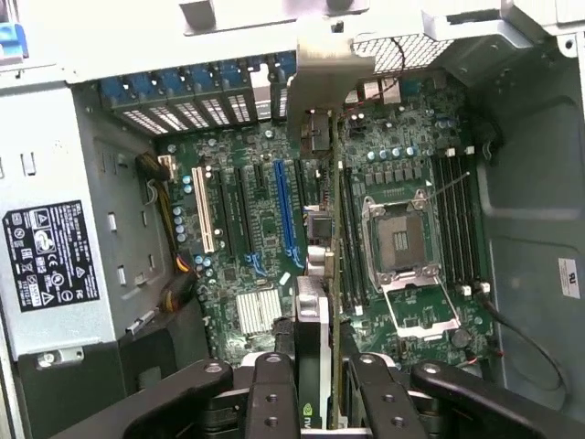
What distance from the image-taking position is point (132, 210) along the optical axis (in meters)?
0.29

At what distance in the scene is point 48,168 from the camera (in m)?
0.22

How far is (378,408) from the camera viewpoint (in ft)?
0.26

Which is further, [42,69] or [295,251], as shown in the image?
[295,251]

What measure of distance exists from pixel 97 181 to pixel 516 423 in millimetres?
253

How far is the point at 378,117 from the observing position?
1.234 feet

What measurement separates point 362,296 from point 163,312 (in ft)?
0.65

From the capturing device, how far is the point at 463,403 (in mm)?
89

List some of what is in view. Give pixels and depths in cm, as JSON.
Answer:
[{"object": "processor socket", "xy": [399, 241], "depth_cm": 38.1}]

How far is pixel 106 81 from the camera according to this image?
24.3 cm

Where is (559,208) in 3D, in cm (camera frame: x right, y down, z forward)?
(20.8, -1.2, 27.5)

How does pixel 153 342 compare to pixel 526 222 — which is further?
pixel 526 222

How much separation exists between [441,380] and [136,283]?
24.3cm

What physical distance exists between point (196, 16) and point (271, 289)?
0.29m

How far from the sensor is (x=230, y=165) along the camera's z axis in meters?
0.37

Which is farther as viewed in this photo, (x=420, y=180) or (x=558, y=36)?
(x=420, y=180)

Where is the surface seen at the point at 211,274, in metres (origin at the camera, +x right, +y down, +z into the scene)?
(-0.083, 0.053, 0.375)

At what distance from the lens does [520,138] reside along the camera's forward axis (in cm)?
30.9
